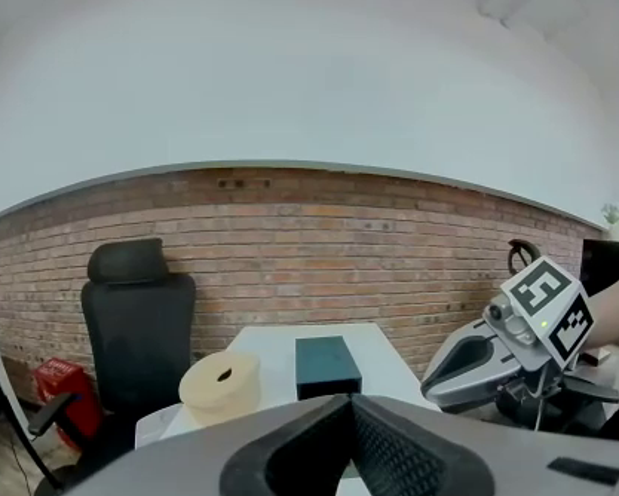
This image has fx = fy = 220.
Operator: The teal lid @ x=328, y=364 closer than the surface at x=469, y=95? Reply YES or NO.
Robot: YES.
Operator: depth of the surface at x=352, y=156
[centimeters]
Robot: 87.8 cm.
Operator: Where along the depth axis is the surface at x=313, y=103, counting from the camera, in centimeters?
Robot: 86.7 cm.
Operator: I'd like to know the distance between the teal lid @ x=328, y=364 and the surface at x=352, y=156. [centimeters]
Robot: 76.8 cm.
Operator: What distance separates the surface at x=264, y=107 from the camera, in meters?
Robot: 0.858 m.
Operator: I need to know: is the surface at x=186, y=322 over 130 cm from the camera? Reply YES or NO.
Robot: NO.
